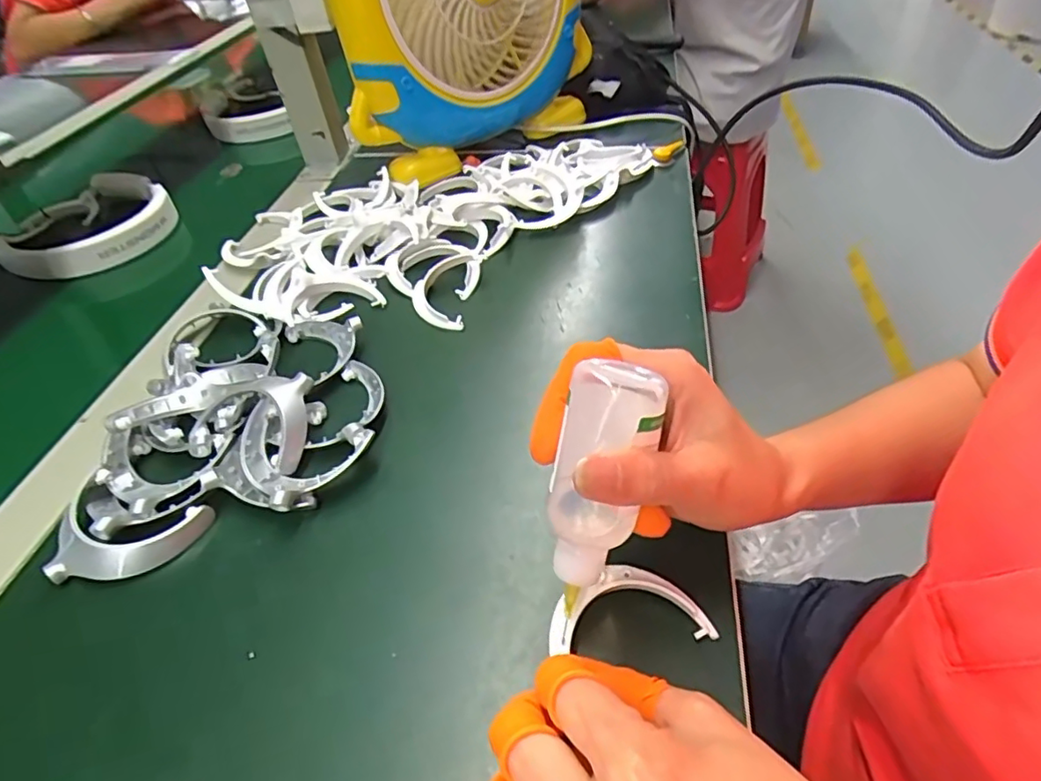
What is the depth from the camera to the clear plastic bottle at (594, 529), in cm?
22.4
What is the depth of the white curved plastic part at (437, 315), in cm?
42.7
